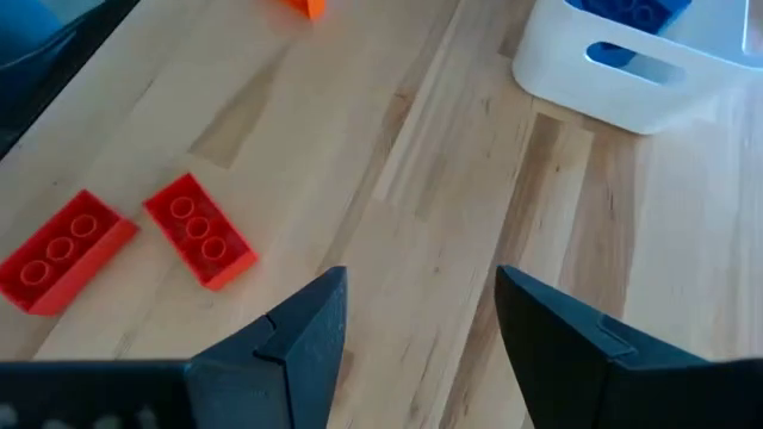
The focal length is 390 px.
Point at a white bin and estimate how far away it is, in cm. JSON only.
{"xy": [610, 93], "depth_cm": 26.1}
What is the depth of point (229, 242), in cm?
21.6
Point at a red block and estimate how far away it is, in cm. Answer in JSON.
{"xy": [54, 263], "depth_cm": 21.0}
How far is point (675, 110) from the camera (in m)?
0.26
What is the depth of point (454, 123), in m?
0.28
